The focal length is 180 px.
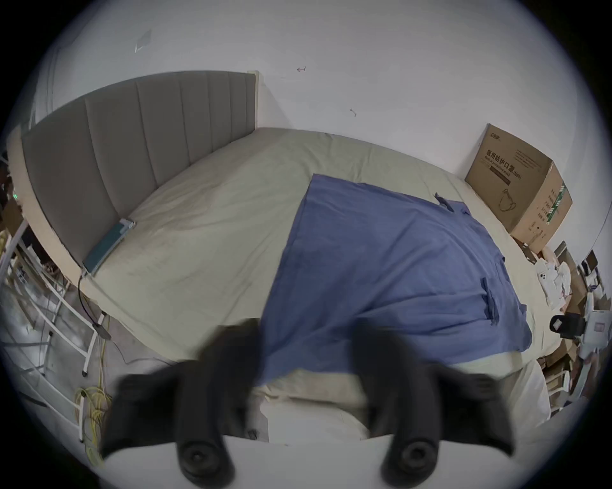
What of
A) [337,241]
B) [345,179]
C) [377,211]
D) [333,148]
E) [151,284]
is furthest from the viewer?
[333,148]

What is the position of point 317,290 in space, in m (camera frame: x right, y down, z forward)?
(0.016, 0.063, 0.248)

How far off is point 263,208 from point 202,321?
0.809 feet

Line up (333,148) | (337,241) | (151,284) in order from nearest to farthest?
(151,284) → (337,241) → (333,148)

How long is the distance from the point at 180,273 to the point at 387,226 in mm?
402

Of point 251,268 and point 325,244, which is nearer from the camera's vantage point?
point 251,268

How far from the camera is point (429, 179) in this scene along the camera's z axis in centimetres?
67.3

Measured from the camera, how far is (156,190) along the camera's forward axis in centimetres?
38.9

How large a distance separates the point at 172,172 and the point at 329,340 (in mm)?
626

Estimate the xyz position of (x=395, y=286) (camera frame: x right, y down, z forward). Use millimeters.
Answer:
(143, 66, 265)

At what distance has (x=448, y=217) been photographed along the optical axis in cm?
45.6

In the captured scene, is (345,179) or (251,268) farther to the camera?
(345,179)

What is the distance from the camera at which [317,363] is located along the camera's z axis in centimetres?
18.0

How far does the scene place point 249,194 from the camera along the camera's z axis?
39.6 cm

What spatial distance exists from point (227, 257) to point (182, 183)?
1.101ft

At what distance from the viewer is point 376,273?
278 mm

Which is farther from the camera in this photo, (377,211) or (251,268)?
(377,211)

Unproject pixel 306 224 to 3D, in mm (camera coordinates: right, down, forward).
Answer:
(1, -39, 341)

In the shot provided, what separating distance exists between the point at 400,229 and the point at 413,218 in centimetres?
8.4

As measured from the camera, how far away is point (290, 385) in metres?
0.16

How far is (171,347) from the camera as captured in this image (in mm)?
158

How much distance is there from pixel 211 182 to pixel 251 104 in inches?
27.82

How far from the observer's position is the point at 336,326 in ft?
0.70
